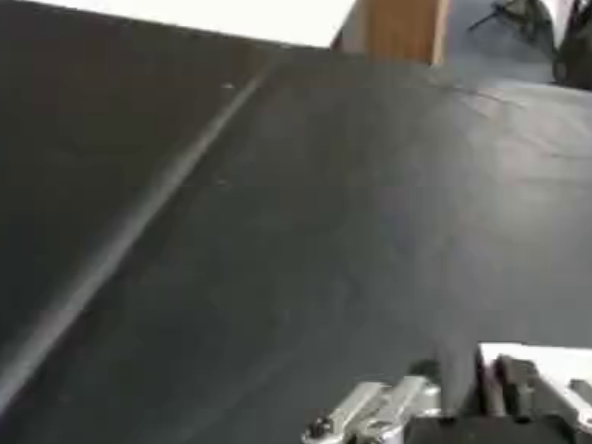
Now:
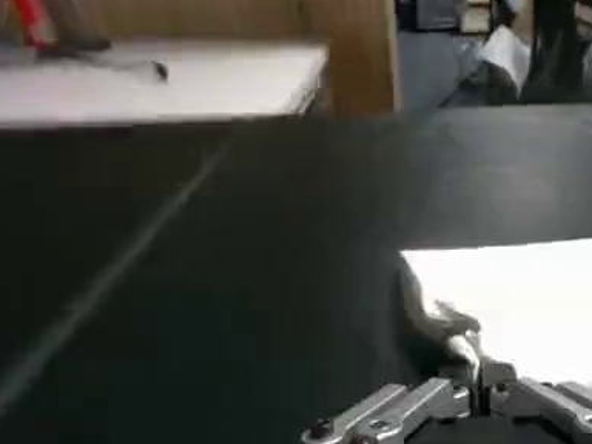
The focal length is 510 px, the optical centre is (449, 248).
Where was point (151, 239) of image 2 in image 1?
[164, 203]
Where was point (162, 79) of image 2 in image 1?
out of view
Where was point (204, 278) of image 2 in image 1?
[225, 275]
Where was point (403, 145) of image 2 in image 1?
[461, 118]
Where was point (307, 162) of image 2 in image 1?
[351, 121]
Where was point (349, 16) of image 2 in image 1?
out of view
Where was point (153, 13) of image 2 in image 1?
out of view
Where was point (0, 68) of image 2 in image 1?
out of view
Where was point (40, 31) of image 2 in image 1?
out of view
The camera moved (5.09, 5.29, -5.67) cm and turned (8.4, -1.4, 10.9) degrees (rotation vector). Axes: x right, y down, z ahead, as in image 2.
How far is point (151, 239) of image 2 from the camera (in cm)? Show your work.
In image 1: (164, 203)
Lens distortion: small
Without the rotation = (164, 203) rotated by (-8.4, 1.4, -10.9) degrees = (182, 331)
Shift in y = 331 - 239 = 92 px
Pixels from centre = 331 - 248 = 83 px
Depth = (focal length * move down - pixels from centre * move ahead) / shift = (510 * 5.29 - 83 * (-5.67)) / 92 = (2697.9 - (-470.61)) / 92 = 3168.51 / 92 = 34.4 cm
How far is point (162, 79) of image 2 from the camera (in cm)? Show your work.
In image 1: out of view, so can't triangulate
Depth: about 76.6 cm
